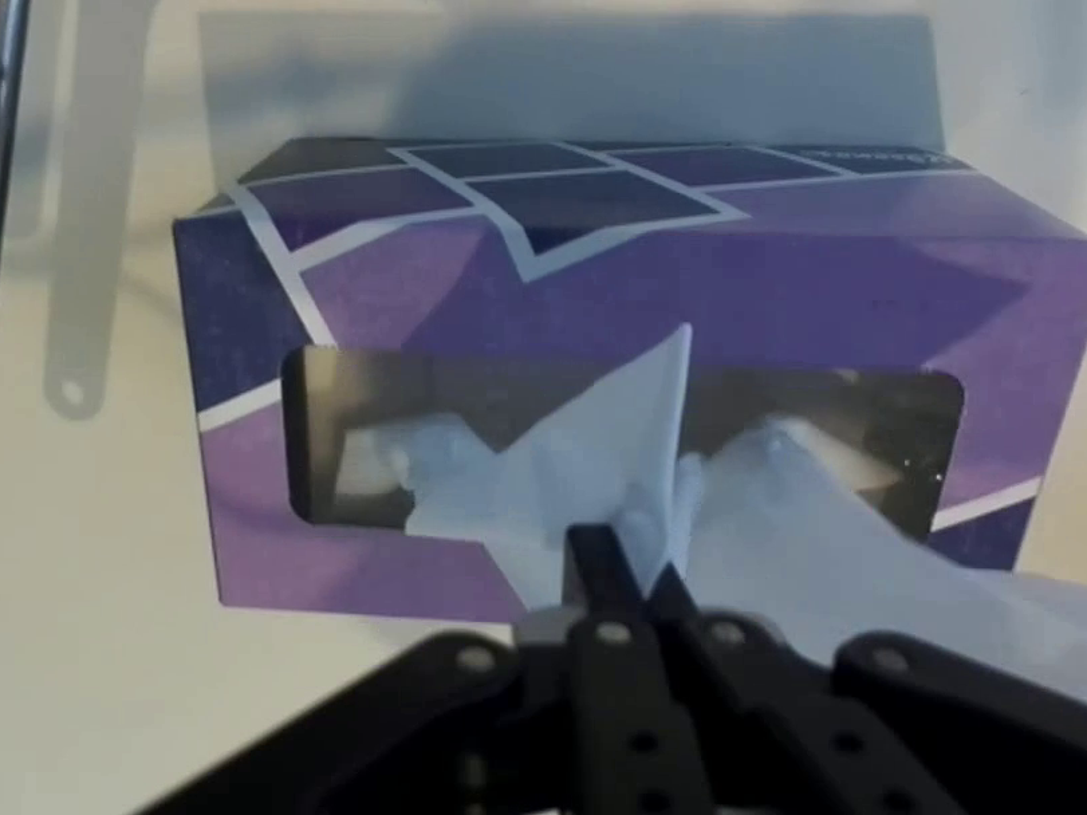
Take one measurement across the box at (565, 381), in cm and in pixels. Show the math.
Physical span ~ 22.5 cm
Edges: (192, 376), (1070, 390)
Apparent span = sqrt((1070 - 192)**2 + (390 - 376)**2) = 878 px
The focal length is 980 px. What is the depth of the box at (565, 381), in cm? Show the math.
Distance from the camera = focal length * physical span / apparent span = 980 * 22.5 / 878 = 25.1 cm
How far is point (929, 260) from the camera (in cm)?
23.3
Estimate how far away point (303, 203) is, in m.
0.26
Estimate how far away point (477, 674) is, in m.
0.12
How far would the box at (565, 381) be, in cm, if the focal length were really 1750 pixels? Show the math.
Distance from the camera = focal length * physical span / apparent span = 1750 * 22.5 / 878 = 44.8 cm
